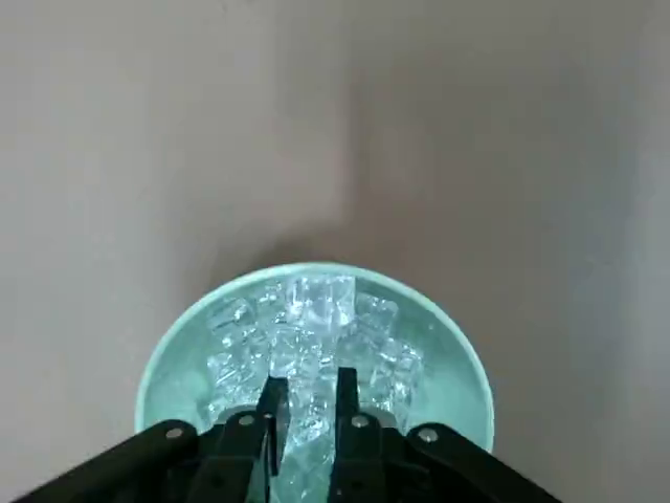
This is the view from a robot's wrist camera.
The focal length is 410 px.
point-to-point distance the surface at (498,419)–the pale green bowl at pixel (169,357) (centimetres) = 17
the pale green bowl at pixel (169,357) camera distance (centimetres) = 16
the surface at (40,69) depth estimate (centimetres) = 18
